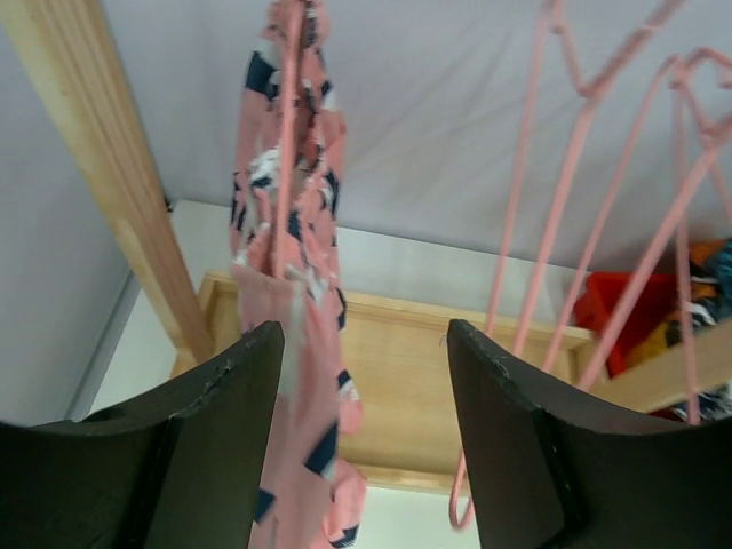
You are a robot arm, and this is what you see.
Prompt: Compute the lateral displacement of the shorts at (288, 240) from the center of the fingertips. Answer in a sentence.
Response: Measured left/right from the fingertips, the shorts at (288, 240) sits 1.5 inches to the left.

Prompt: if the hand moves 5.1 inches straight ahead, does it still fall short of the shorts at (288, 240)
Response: no

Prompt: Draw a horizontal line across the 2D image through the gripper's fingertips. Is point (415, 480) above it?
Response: No.

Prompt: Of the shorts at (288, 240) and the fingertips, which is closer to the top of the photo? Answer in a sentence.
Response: The shorts at (288, 240) is nearer the top of the photo than the fingertips.

